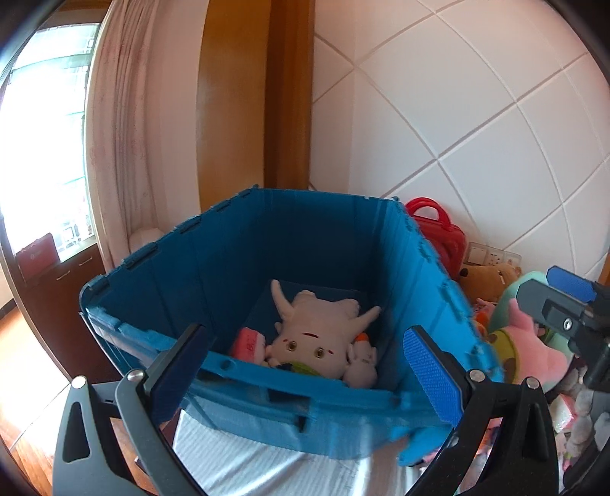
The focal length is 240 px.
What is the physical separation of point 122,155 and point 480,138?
5.117 ft

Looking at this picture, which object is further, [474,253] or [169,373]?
[474,253]

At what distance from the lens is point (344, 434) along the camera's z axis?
18.6 centimetres

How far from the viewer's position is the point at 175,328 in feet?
1.052

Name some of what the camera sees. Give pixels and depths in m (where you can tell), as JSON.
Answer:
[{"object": "small white plush", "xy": [362, 368], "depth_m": 0.390}, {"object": "white horned plush", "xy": [320, 332], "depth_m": 0.434}, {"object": "pink-and-white box", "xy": [250, 343], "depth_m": 0.418}, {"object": "white cloth", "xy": [248, 461]}, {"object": "blue crate", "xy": [266, 397], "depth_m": 0.142}]

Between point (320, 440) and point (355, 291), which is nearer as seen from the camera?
point (320, 440)

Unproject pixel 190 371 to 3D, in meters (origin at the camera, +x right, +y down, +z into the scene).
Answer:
(-0.050, 0.049, 0.086)

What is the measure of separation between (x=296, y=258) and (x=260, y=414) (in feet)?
1.894

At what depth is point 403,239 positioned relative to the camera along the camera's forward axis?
41.5 centimetres

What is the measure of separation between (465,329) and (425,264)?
0.137 m

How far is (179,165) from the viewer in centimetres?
102.5

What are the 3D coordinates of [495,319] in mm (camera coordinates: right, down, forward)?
(400, 127, 360)

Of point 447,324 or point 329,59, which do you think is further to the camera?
point 329,59

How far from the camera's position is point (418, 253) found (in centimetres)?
32.3

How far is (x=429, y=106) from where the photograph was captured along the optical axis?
559 millimetres

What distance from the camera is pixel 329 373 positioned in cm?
38.8

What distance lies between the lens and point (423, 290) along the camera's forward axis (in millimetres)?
278

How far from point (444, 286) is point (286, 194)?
51.5cm
